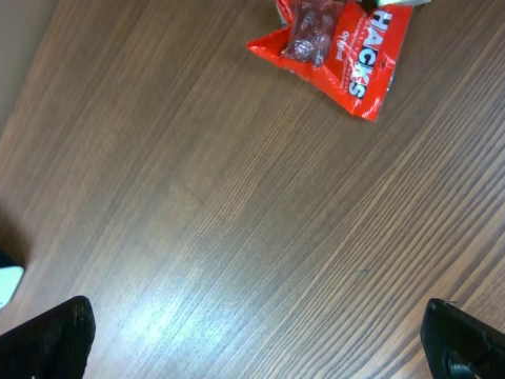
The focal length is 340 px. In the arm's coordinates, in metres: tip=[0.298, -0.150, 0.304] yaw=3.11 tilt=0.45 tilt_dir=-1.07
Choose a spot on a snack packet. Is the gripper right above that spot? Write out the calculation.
Snack packet: pixel (337, 45)
Where the gripper would land: (323, 206)
Offset right in the picture ≈ 0.015 m
Offset up in the picture ≈ 0.170 m
Picture right, in the arm's axes = (cos(yaw), sin(yaw)) = (cos(3.11), sin(3.11)) = (-1.000, 0.032)
Picture up, in the arm's axes = (-sin(yaw), cos(yaw)) = (-0.032, -1.000)
Move = offset right * picture right + offset up * picture up = 0.015 * (-1.000, 0.032) + 0.170 * (-0.032, -1.000) = (-0.020, -0.170) m
New position = tip + move = (0.298, -0.150) + (-0.020, -0.170) = (0.278, -0.320) m
Distance to move = sqrt((-0.020)^2 + (-0.170)^2) = 0.171 m
Lined up (within 0.02 m)? 0.171 >= 0.02, so no
